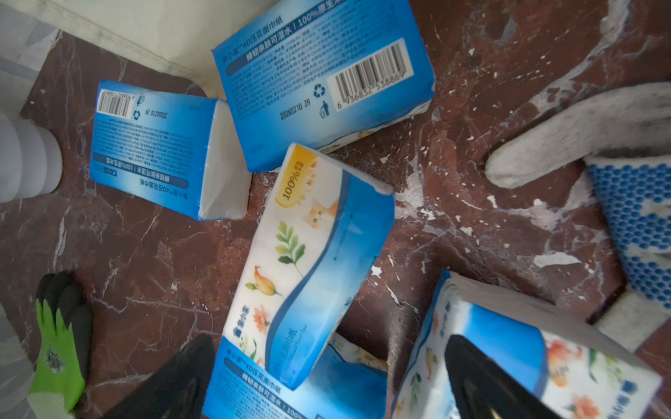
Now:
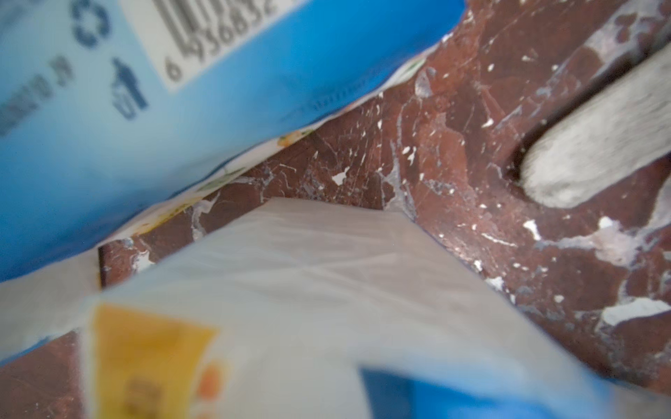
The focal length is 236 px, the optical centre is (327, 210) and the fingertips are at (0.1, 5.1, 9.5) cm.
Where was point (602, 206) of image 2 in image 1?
[535, 192]
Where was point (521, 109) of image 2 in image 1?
[490, 132]
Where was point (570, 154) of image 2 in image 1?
[515, 159]
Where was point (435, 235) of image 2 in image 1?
[434, 198]
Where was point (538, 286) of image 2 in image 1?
[493, 236]
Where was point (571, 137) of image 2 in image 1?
[515, 149]
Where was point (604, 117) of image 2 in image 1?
[535, 141]
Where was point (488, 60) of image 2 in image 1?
[473, 105]
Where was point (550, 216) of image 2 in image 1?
[503, 194]
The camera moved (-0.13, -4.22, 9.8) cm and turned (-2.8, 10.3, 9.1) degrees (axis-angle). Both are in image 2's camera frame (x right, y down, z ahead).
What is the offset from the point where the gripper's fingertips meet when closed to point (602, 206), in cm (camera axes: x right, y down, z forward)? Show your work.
Match in image 1: (535, 192)
Lens distortion: small
With the camera's turn undone = (535, 192) rotated by (2.8, -10.3, -9.1) degrees = (465, 157)
Shift in x = 465 - 602 = -137 px
Pixels from centre = 465 - 327 = 138 px
Depth = (focal length * move right - pixels from centre * move ahead) / shift = (236 * (-0.13) - 138 * 9.8) / (-137) = (-30.68 - 1352.4) / (-137) = -1383.08 / (-137) = 10.1 cm
Right of the camera = (x - centre x) * depth / focal length = (602 - 327) * 10.1 / 236 = 11.8 cm
Down from the camera = (y - centre y) * depth / focal length = (206 - 210) * 10.1 / 236 = -0.2 cm
Offset = (right, down, depth) - fingertips = (11.8, -0.2, 10.1) - (0.1, 5.1, 9.5) = (11.7, -5.3, 0.6) cm
If I closed now, would that point be between the fingertips? no
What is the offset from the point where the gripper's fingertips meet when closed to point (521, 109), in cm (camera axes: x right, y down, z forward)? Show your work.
Match in image 1: (490, 132)
Lens distortion: small
With the camera's turn undone = (490, 132) rotated by (2.8, -10.3, -9.1) degrees = (423, 107)
Shift in x = 423 - 521 = -98 px
Pixels from centre = 423 - 327 = 96 px
Depth = (focal length * move right - pixels from centre * move ahead) / shift = (236 * (-0.13) - 96 * 9.8) / (-98) = (-30.68 - 940.8) / (-98) = -971.48 / (-98) = 9.9 cm
Right of the camera: about 8.2 cm
Down from the camera: about -4.0 cm
Offset = (right, down, depth) - fingertips = (8.2, -4.0, 9.9) - (0.1, 5.1, 9.5) = (8.1, -9.1, 0.4) cm
If I closed now, would that point be between the fingertips? no
